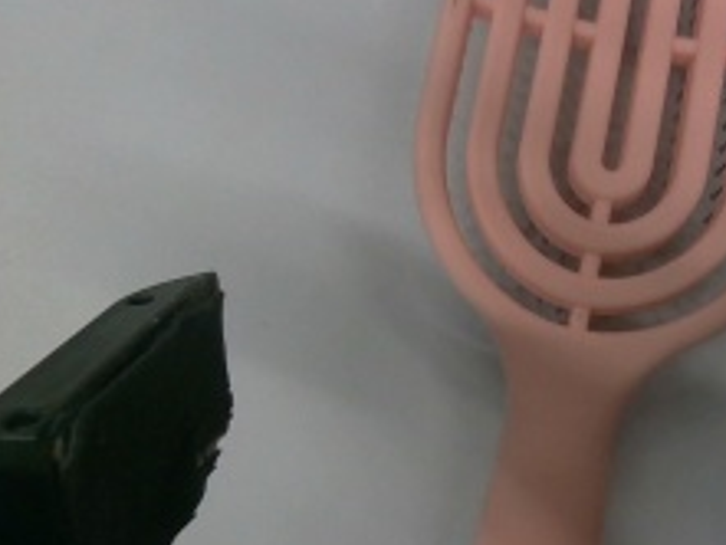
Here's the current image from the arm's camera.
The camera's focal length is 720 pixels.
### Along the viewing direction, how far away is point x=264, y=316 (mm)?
Depth: 165 millimeters.

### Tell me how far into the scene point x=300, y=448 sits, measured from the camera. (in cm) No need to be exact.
The camera is 16 centimeters from point x=300, y=448.

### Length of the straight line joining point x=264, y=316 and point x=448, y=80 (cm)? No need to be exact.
Straight line: 7 centimeters.

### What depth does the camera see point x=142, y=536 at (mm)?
Its depth is about 76 millimeters.

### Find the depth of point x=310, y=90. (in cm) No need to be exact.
17 centimeters.

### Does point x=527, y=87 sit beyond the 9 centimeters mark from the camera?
yes

